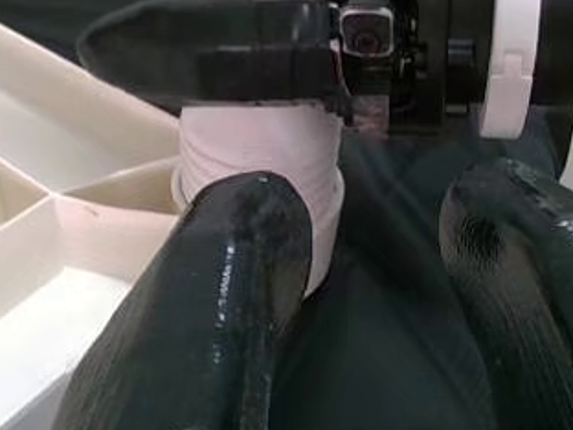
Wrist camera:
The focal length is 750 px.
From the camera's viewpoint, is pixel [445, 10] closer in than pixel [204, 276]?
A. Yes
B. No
B
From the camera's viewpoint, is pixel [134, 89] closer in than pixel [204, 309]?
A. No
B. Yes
A
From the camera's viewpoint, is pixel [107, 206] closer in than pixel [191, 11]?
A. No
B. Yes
A
